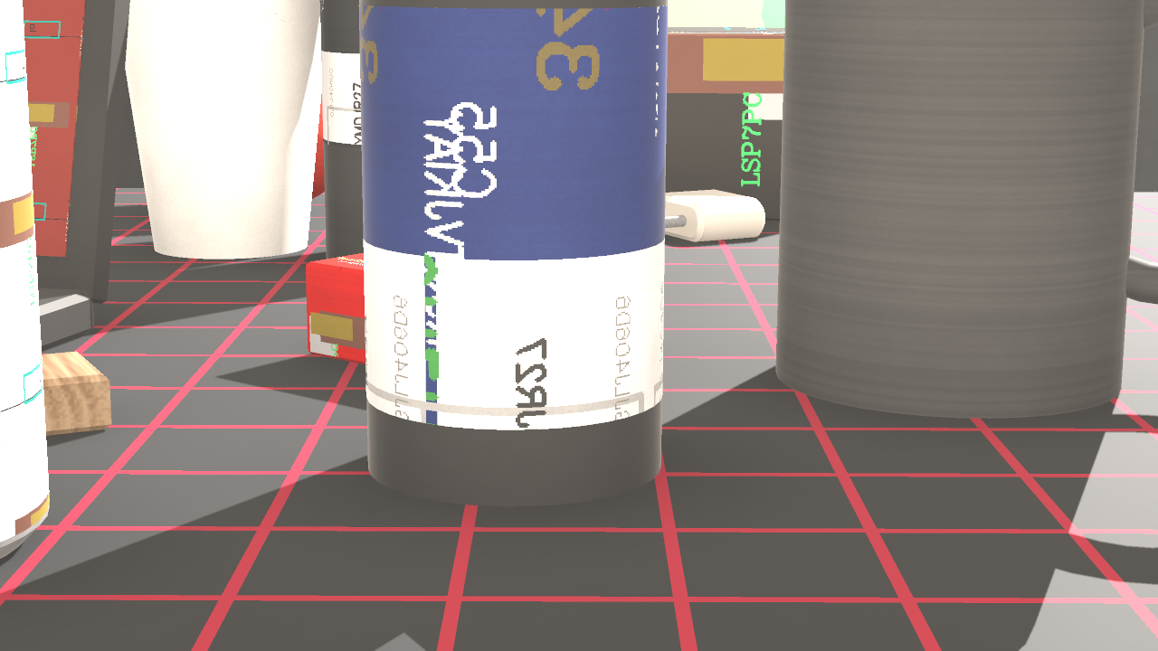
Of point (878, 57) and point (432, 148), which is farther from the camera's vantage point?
point (878, 57)

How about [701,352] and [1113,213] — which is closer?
[1113,213]

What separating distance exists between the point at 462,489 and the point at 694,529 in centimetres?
4.6

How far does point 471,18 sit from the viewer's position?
331 mm

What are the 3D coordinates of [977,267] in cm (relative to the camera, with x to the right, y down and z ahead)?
(8.9, -1.3, 41.0)

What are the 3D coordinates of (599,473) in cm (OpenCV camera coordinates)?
(0.4, 2.8, 35.2)

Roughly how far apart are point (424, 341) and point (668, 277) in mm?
259

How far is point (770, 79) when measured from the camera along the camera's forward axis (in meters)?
0.715

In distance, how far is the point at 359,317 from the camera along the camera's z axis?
1.527ft

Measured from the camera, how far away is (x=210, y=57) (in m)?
0.607

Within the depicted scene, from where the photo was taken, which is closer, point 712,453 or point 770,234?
point 712,453

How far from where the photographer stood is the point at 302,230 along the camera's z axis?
0.647 m

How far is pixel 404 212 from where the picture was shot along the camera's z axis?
0.344 m

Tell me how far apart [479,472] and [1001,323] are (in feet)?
0.438

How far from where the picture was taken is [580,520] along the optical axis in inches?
13.38

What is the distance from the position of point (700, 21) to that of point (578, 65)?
152.5 cm

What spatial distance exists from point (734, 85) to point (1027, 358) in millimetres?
320

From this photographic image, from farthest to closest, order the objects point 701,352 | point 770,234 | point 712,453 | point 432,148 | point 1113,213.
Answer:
point 770,234 → point 701,352 → point 1113,213 → point 712,453 → point 432,148

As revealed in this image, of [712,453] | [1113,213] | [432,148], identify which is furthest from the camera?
[1113,213]

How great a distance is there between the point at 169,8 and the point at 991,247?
0.311 meters

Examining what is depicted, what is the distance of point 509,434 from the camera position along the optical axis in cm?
34.5

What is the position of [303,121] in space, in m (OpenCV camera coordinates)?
(-0.095, -0.070, 0.632)

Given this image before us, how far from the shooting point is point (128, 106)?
4.123 meters
